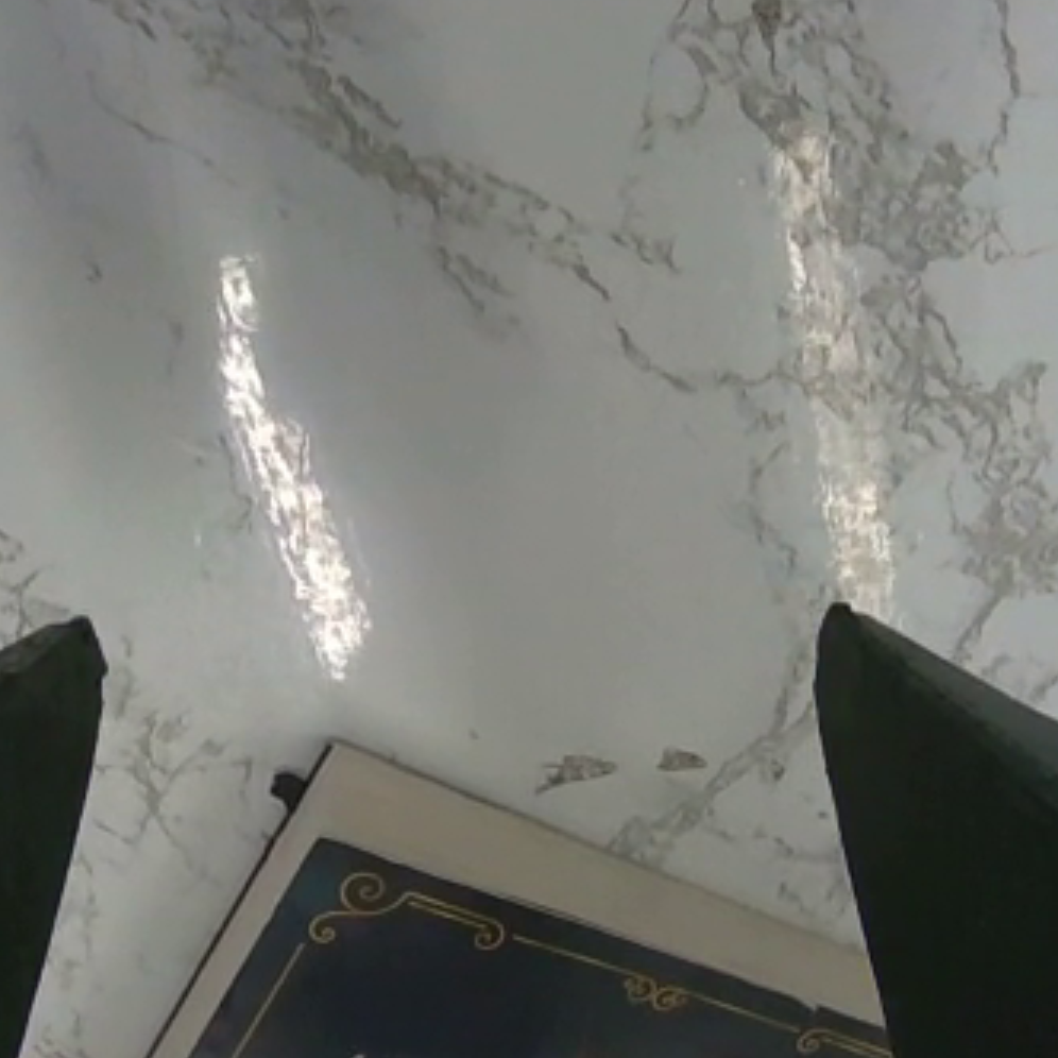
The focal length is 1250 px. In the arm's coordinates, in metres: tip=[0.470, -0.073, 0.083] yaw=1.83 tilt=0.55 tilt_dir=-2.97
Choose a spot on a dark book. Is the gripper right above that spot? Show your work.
Dark book: pixel (460, 1027)
Spot straight below the gripper: (436, 464)
Offset right in the image ≈ 0.003 m
Offset up in the image ≈ -0.105 m
Image right, in the arm's axes = (cos(yaw), sin(yaw)) = (cos(1.83), sin(1.83)) = (-0.256, 0.967)
Image up, in the arm's axes = (-sin(yaw), cos(yaw)) = (-0.967, -0.256)
Move = offset right × image right + offset up × image up = 0.003 × (-0.256, 0.967) + (-0.105) × (-0.967, -0.256) = (0.101, 0.030) m
New position = tip + move = (0.470, -0.073) + (0.101, 0.030) = (0.571, -0.043) m
Distance to move = √(0.101² + 0.030²) = 0.105 m
Lined up (within 0.02 m)? 0.105 ≥ 0.02, so no
